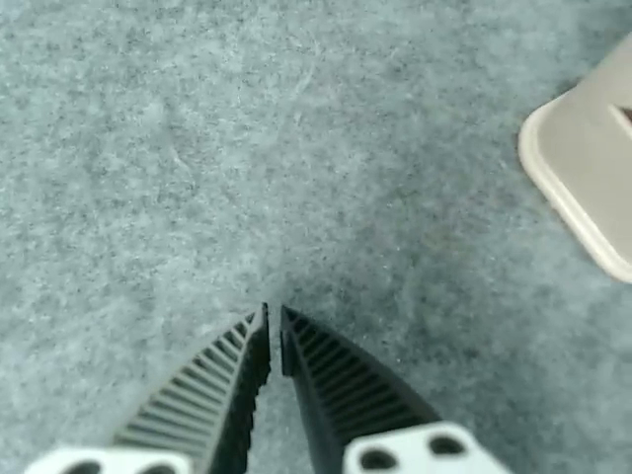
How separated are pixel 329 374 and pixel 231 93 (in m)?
0.113

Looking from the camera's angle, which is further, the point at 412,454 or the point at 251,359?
the point at 251,359

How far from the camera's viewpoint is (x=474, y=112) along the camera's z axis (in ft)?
0.553

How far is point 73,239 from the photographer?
154 millimetres

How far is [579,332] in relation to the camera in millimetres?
153

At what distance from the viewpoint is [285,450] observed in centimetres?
14.1

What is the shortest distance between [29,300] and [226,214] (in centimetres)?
7.1

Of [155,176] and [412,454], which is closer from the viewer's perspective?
[412,454]

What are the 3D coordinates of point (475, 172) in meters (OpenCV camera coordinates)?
(0.060, -0.024, 0.164)

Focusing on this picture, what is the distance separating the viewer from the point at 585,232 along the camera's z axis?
0.508 feet

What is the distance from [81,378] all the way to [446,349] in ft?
0.395

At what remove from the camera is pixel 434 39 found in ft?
0.572

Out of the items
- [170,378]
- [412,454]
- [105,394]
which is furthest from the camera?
[105,394]

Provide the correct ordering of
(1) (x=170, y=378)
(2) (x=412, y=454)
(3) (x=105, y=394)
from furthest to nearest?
(3) (x=105, y=394) > (1) (x=170, y=378) > (2) (x=412, y=454)

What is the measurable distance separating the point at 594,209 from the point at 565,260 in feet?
0.064

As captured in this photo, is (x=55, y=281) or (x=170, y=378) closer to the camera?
(x=170, y=378)

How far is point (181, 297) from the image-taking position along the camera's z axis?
0.495 feet

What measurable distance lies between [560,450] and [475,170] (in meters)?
0.098

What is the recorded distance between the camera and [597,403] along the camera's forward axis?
0.489 ft

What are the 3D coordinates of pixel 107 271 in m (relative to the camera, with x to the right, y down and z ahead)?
(-0.069, 0.012, 0.152)

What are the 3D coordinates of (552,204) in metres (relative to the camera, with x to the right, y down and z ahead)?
(0.086, -0.012, 0.161)

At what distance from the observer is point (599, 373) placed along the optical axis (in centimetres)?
15.1

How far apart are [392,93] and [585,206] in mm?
78
